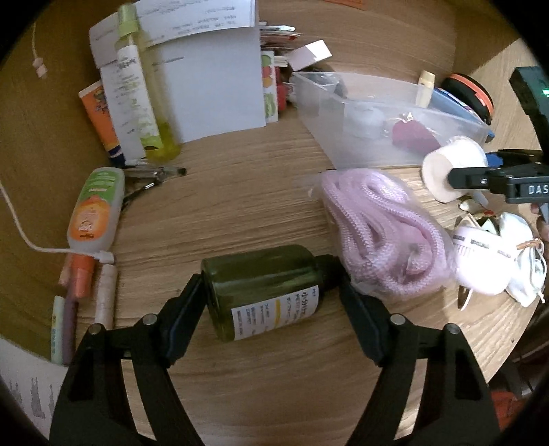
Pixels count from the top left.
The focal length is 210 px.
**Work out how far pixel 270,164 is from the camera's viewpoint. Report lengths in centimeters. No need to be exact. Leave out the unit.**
22

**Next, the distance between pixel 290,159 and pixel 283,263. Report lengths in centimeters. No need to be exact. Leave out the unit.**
16

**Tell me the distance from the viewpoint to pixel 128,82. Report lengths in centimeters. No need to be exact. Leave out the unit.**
15

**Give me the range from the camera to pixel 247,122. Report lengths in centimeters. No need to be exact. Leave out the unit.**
27

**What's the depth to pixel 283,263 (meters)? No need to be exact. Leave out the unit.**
0.10

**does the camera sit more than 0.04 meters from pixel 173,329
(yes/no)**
Yes.

